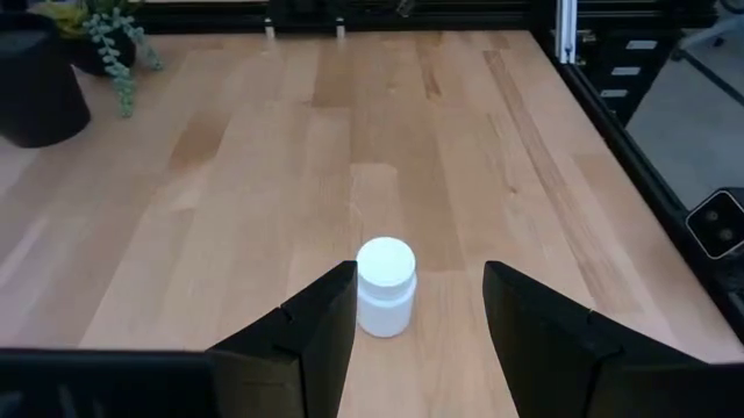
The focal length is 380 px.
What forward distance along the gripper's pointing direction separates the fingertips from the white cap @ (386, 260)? 10.3 centimeters
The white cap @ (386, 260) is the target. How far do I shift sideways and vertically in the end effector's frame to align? left by 0.4 centimeters, down by 4.7 centimeters
